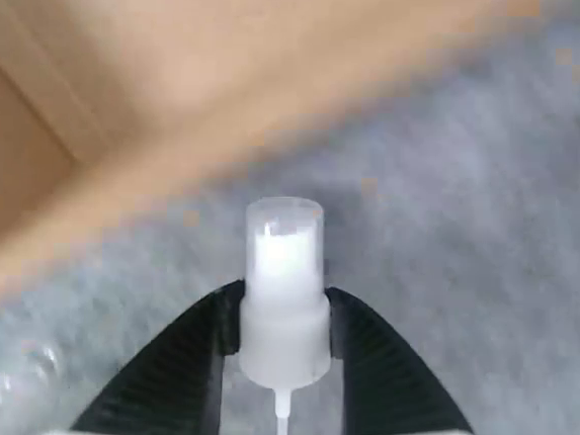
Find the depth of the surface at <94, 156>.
Roughly 12.2 centimeters.
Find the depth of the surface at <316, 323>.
Roughly 11.7 centimeters.
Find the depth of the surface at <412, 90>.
Roughly 11.7 centimeters.
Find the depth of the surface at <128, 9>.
Roughly 10.9 centimeters.
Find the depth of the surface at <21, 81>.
Roughly 11.4 centimeters.
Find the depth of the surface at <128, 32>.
Roughly 11.1 centimeters.
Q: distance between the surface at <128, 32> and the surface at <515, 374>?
Roughly 15.3 centimeters.
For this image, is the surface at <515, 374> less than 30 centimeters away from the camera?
Yes.
